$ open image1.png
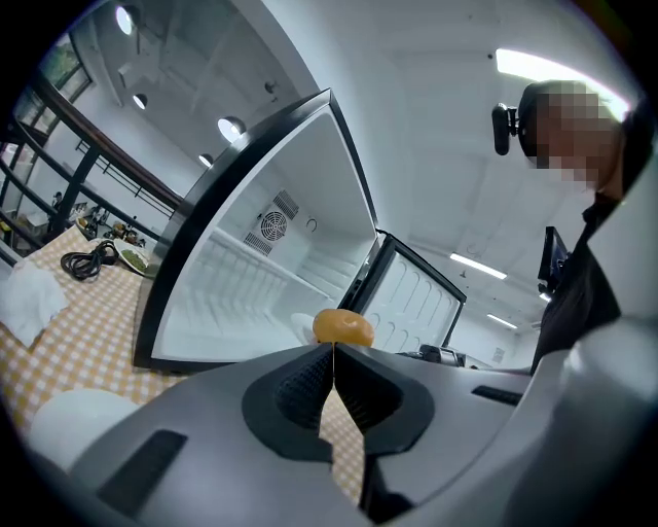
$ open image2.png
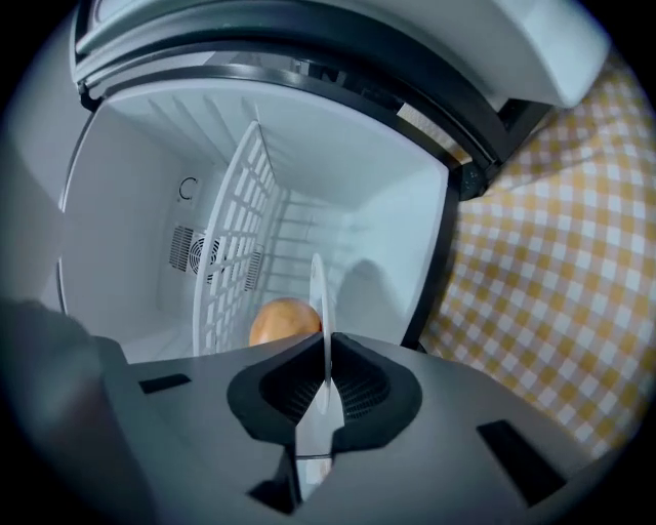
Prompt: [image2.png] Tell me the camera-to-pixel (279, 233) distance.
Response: 29.2 centimeters from the camera.

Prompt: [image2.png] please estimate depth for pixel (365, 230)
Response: It's about 23.1 centimeters away.

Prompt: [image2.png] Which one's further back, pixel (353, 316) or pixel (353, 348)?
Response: The farther one is pixel (353, 316).

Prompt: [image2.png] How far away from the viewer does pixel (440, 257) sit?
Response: Close to 12.0 centimeters.

